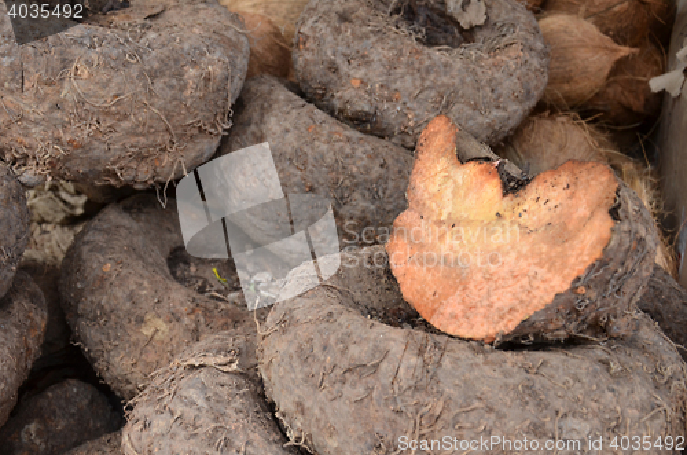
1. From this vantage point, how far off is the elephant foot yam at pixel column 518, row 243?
around 72.1 centimeters
